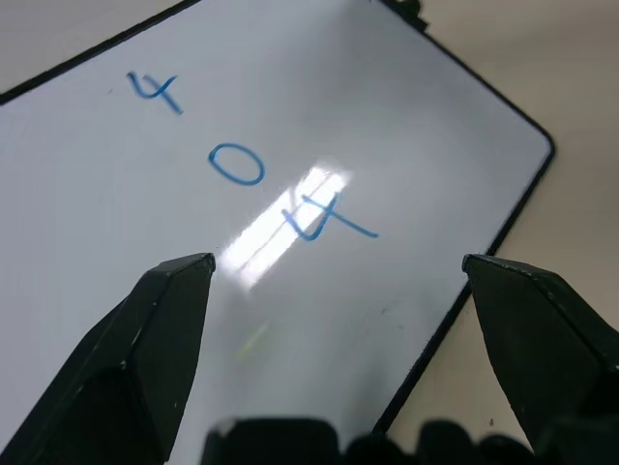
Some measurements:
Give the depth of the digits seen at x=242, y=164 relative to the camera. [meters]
0.171 m
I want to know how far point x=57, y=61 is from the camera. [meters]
0.175 m
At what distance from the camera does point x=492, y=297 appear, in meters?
0.091 m
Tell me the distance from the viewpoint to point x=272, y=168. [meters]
0.174 m
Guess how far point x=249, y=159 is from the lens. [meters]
0.173 m
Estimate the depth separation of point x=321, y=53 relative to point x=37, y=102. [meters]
0.045 m
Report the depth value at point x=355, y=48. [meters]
0.214 m
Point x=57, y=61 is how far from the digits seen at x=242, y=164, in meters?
0.099 m
